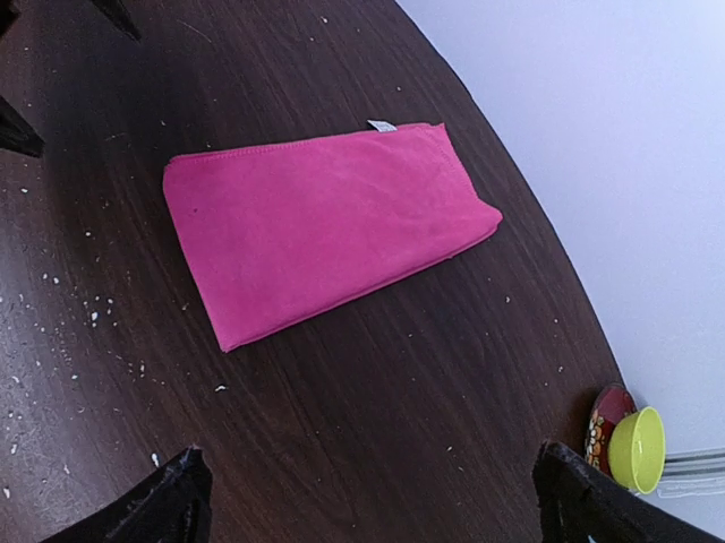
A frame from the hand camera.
The distance between the camera and the point at (321, 328) comes out to 29 cm.
The actual distance between the point at (321, 328) and the point at (313, 415) is close to 7 cm.
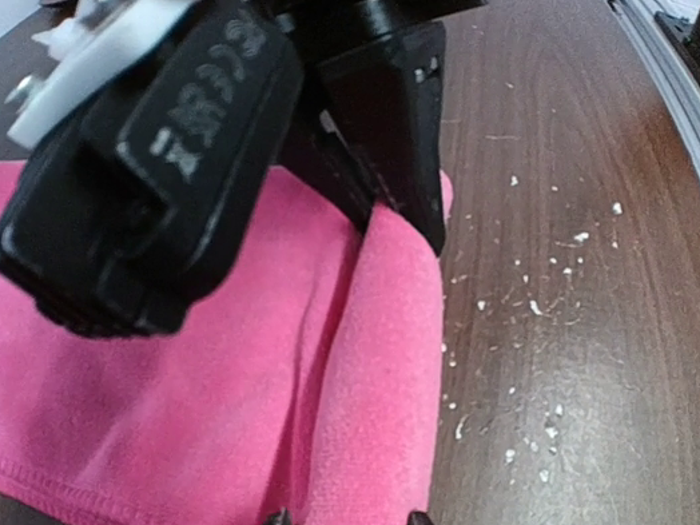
The distance between the camera and the point at (632, 474) comes out to 12 cm.
The actual distance between the point at (632, 474) and the point at (615, 189) is close to 14 cm.
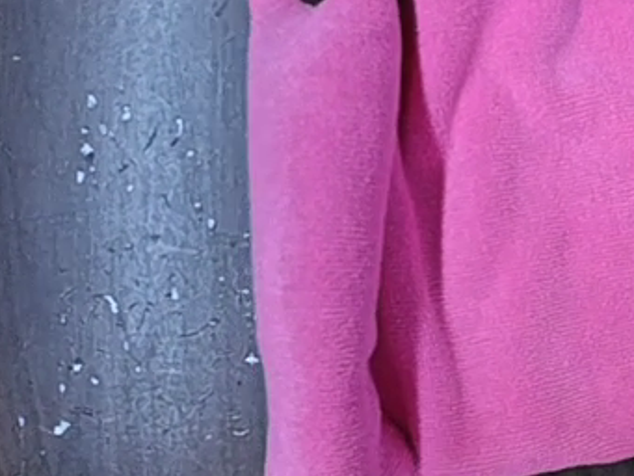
The distance between the camera and the point at (272, 235) comes out to 14 cm.
The actual distance between the point at (551, 311) and the point at (599, 369) is close to 2 cm.
